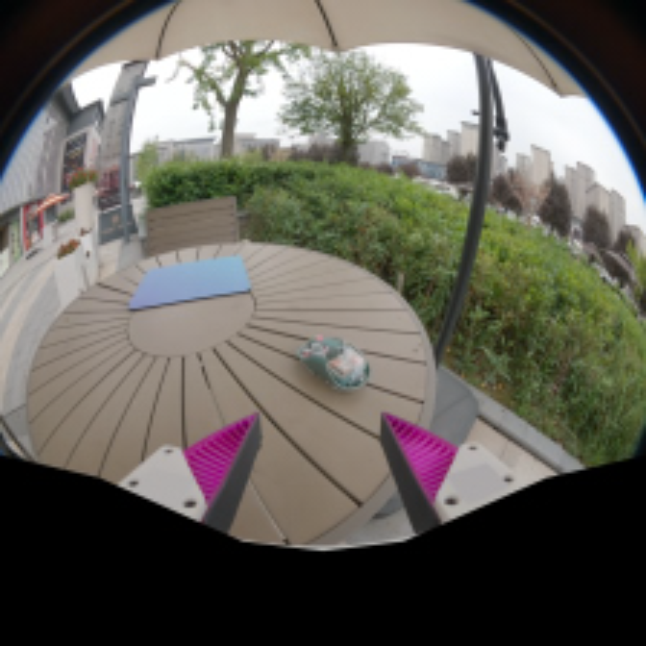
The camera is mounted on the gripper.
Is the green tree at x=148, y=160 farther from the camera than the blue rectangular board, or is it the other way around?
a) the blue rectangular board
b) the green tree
b)

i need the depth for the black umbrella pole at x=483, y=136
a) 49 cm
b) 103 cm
a)

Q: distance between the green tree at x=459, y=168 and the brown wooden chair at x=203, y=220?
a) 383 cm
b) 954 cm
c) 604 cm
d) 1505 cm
c)

